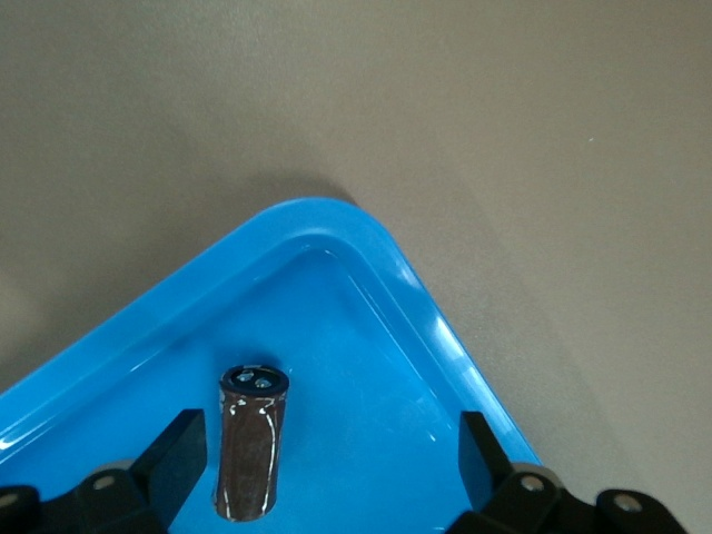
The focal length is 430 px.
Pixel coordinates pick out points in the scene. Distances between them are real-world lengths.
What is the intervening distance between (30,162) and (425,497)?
23.9 centimetres

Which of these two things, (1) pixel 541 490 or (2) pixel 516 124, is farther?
(2) pixel 516 124

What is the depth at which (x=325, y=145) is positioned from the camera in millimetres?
183

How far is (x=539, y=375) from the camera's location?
0.214m

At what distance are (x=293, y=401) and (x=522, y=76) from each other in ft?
0.584

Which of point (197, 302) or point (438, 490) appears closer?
point (197, 302)

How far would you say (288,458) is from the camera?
21.1 cm

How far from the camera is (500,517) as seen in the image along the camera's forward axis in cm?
8.8

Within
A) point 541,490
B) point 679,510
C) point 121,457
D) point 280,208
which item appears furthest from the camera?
point 679,510

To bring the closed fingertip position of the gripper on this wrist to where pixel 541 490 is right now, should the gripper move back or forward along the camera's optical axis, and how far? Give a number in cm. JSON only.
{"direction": "back", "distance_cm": 6.3}

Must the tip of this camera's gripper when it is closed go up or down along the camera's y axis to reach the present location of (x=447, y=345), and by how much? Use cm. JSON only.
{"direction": "up", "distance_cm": 3.3}

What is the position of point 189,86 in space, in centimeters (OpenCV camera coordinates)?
(-6.9, -7.6, 17.4)

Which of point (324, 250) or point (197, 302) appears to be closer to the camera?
point (197, 302)

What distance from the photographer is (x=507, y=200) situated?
0.638ft

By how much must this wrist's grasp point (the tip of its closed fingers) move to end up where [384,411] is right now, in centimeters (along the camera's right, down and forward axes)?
(2.2, 0.5, 4.5)

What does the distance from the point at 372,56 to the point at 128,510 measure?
17.3cm

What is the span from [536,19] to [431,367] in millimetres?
154

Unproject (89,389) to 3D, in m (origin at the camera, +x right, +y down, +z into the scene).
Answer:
(-0.113, 0.050, 0.180)

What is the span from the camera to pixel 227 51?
173 mm

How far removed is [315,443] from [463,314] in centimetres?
9.5

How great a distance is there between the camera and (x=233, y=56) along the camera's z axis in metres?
0.173

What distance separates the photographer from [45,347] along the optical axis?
19.2 centimetres

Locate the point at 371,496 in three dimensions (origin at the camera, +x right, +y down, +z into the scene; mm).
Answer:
(6, 115, 219)

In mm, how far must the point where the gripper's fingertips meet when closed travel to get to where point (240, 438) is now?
41

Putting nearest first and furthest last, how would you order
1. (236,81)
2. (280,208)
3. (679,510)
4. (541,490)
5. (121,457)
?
(541,490)
(280,208)
(236,81)
(121,457)
(679,510)

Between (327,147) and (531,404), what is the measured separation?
0.527ft

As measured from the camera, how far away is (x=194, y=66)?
0.173m
